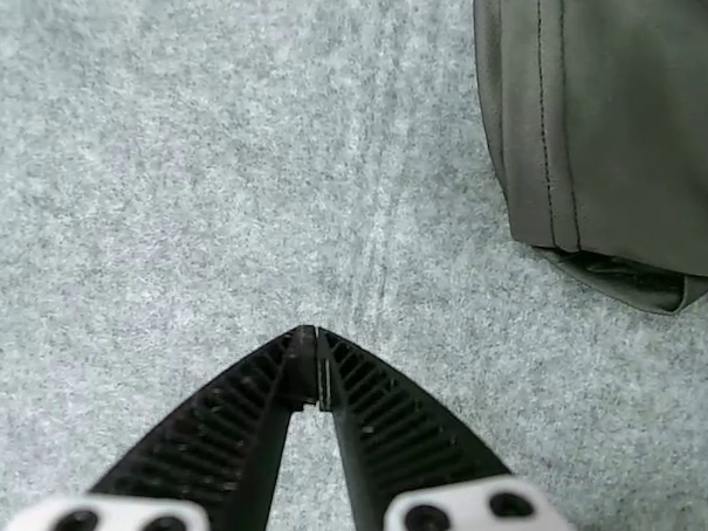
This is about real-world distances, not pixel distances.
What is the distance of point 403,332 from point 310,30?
11.4 centimetres

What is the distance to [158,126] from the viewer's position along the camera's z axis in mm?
195

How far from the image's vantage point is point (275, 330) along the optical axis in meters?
0.209

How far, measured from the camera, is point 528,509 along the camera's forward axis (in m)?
0.077

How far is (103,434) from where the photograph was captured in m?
0.228

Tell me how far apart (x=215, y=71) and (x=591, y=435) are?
0.194 metres

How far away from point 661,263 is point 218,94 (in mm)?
160

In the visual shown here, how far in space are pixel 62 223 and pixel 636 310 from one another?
0.218 meters

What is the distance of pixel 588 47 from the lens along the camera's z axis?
0.159m

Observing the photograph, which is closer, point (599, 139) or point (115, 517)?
point (115, 517)

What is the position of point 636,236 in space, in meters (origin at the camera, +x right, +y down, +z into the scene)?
(0.088, -0.009, 0.170)

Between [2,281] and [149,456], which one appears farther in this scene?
[2,281]

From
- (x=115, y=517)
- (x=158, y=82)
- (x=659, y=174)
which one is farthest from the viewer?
(x=158, y=82)

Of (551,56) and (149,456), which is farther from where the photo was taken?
(551,56)

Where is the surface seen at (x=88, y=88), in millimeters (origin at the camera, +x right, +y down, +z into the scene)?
(-98, -66, 194)

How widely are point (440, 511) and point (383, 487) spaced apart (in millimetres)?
11

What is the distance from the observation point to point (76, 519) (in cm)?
7.2

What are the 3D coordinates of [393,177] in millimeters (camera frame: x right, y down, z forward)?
(14, -32, 191)

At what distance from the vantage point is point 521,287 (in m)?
0.196

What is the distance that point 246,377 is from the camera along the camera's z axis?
110 millimetres

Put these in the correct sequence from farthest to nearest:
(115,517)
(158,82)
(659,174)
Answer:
(158,82) > (659,174) > (115,517)

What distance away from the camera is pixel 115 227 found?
0.206 m

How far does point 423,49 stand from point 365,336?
10.6cm
